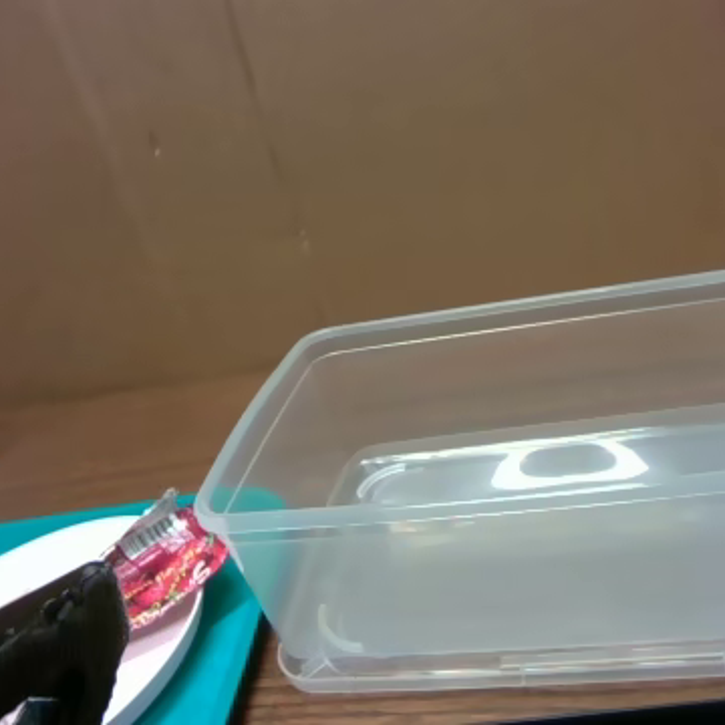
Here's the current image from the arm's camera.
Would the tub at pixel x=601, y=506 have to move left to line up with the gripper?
Yes
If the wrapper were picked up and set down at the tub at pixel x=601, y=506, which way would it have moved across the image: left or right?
right
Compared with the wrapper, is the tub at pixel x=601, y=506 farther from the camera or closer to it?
closer
